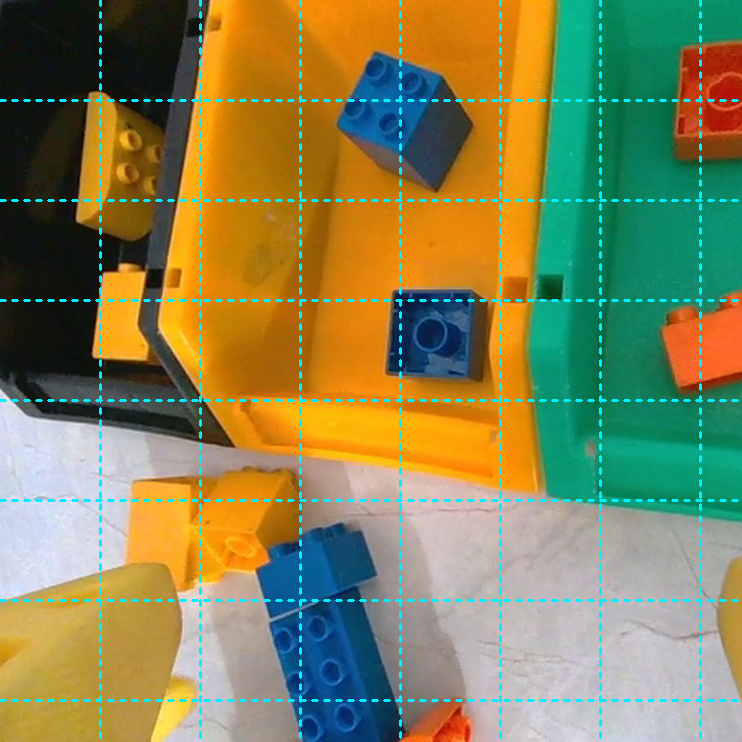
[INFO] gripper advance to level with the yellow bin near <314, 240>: 19.4 cm
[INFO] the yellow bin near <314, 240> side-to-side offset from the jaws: left: 5.4 cm
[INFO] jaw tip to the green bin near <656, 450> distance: 10.5 cm
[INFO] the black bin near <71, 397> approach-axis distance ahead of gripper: 17.3 cm
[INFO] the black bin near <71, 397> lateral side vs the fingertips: left
